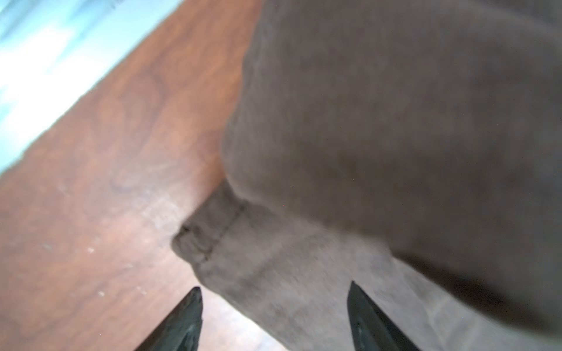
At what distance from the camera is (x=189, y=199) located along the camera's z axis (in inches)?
3.78

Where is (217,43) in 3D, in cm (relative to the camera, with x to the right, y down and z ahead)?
(-2.5, -5.3, 8.1)

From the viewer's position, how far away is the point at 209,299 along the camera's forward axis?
0.372ft

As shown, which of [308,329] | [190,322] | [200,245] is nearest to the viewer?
[190,322]

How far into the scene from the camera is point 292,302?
12.2cm

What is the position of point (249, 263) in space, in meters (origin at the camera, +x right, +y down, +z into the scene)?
(-0.015, 0.043, 0.109)

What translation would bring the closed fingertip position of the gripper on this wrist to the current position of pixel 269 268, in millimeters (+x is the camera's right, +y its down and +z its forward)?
(-4, -3, 17)

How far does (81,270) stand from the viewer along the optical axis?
0.324 feet

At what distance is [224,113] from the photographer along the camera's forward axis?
3.47 inches

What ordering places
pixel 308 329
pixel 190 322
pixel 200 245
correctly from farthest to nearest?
pixel 308 329
pixel 200 245
pixel 190 322

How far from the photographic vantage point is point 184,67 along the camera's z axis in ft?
0.27

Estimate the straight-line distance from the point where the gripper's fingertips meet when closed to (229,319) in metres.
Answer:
0.05

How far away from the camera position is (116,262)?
100 millimetres

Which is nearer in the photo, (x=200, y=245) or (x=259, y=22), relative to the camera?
(x=259, y=22)

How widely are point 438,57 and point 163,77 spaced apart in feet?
0.39

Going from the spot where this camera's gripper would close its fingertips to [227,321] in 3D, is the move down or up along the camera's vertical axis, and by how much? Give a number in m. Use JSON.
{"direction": "down", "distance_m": 0.029}

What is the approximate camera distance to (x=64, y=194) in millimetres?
88

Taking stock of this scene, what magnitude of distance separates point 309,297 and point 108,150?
0.13 m

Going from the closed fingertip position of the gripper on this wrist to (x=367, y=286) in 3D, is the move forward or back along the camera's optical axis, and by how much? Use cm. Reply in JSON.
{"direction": "forward", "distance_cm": 3.0}

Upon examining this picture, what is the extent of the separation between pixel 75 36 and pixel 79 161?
0.154 ft

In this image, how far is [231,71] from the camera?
0.277ft

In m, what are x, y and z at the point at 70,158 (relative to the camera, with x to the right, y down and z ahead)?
(-0.089, -0.009, 0.085)

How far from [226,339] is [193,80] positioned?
13.8cm

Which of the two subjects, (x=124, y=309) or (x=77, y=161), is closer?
(x=77, y=161)

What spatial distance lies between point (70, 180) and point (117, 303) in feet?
0.22

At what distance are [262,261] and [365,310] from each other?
0.06 meters

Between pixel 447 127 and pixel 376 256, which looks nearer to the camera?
pixel 447 127
